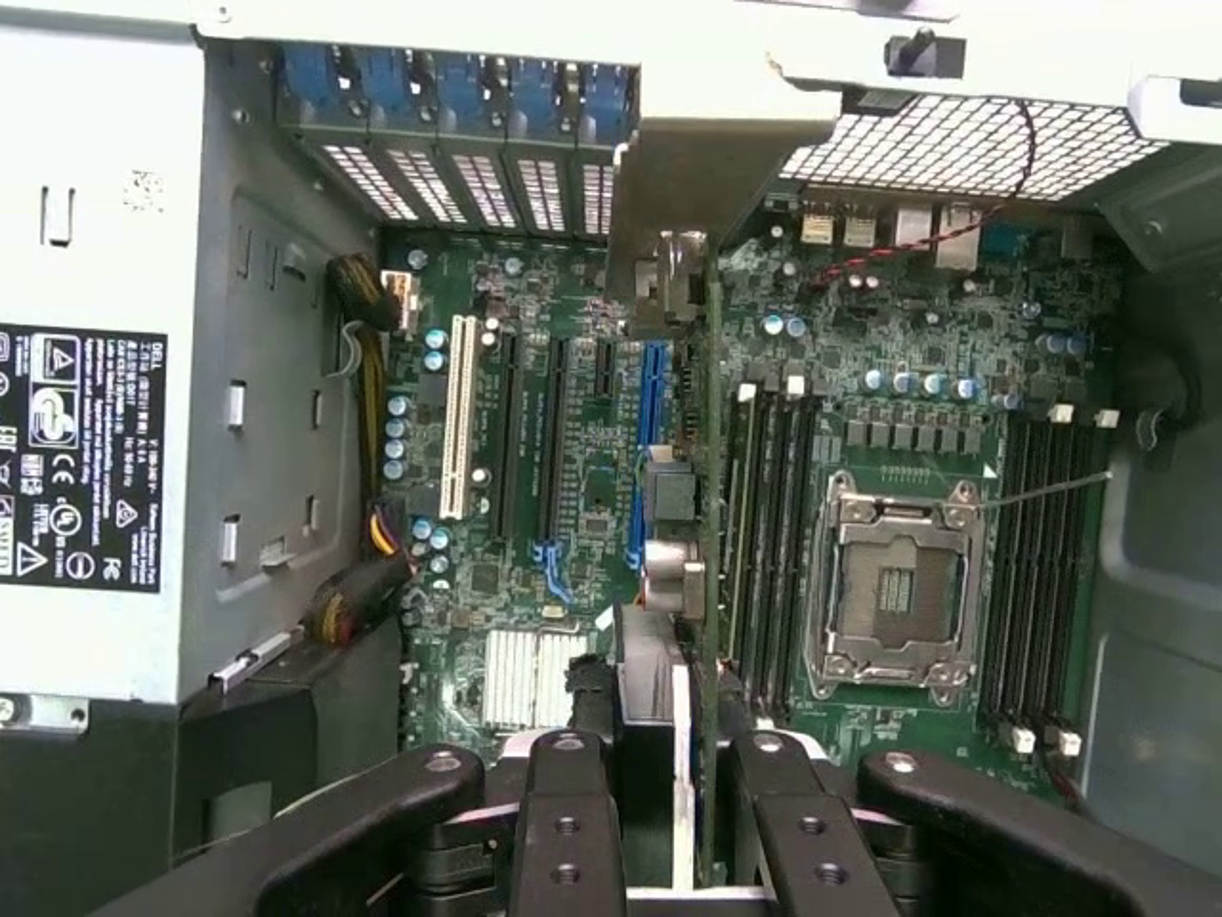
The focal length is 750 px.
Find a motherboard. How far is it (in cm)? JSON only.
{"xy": [905, 600], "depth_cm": 33.4}
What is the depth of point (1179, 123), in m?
0.20
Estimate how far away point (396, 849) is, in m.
0.09
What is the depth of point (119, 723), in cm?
18.8
